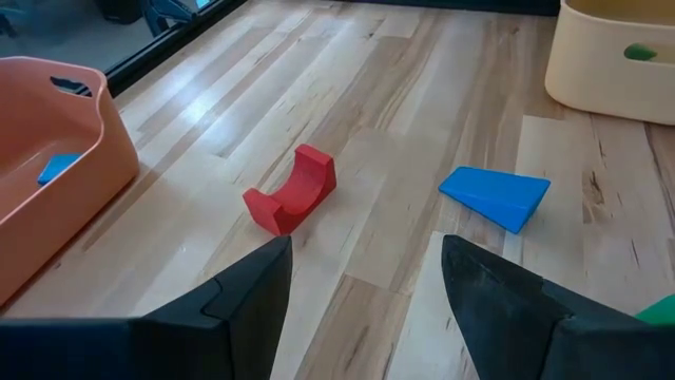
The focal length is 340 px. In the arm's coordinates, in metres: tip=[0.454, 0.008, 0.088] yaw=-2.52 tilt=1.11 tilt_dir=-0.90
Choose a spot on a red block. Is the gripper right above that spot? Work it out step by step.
Red block: pixel (280, 210)
Where the gripper would land: (377, 353)
Gap right in the image ≈ -0.054 m
Gap up in the image ≈ 0.077 m
Image right, in the arm's axes = (cos(yaw), sin(yaw)) = (cos(-2.52), sin(-2.52)) = (-0.813, -0.582)
Image up, in the arm's axes = (-sin(yaw), cos(yaw)) = (0.582, -0.813)
Move = gap right × image right + gap up × image up = -0.054 × (-0.813, -0.582) + 0.077 × (0.582, -0.813) = (0.089, -0.031) m
New position = tip + move = (0.454, 0.008) + (0.089, -0.031) = (0.543, -0.023) m
Length of the move = √(0.089² + (-0.031)²) = 0.094 m
Lined up (within 0.02 m)? 0.094 ≥ 0.02, so no
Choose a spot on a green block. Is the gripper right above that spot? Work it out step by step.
Green block: pixel (657, 315)
Where the gripper would land: (377, 353)
Gap right in the image ≈ 0.133 m
Gap up in the image ≈ 0.007 m
Image right, in the arm's axes = (cos(yaw), sin(yaw)) = (cos(-2.52), sin(-2.52)) = (-0.813, -0.582)
Image up, in the arm's axes = (-sin(yaw), cos(yaw)) = (0.582, -0.813)
Move = gap right × image right + gap up × image up = 0.133 × (-0.813, -0.582) + 0.007 × (0.582, -0.813) = (-0.104, -0.083) m
New position = tip + move = (0.454, 0.008) + (-0.104, -0.083) = (0.350, -0.075) m
Length of the move = √((-0.104)² + (-0.083)²) = 0.133 m
Lined up (within 0.02 m)? 0.133 ≥ 0.02, so no
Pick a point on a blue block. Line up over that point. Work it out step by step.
Blue block: pixel (502, 194)
Where the gripper would land: (377, 353)
Gap right in the image ≈ 0.086 m
Gap up in the image ≈ 0.085 m
Image right, in the arm's axes = (cos(yaw), sin(yaw)) = (cos(-2.52), sin(-2.52)) = (-0.813, -0.582)
Image up, in the arm's axes = (-sin(yaw), cos(yaw)) = (0.582, -0.813)
Move = gap right × image right + gap up × image up = 0.086 × (-0.813, -0.582) + 0.085 × (0.582, -0.813) = (-0.020, -0.119) m
New position = tip + move = (0.454, 0.008) + (-0.020, -0.119) = (0.434, -0.111) m
Length of the move = √((-0.020)² + (-0.119)²) = 0.121 m
Lined up to begin with (within 0.02 m)? 0.121 ≥ 0.02, so no
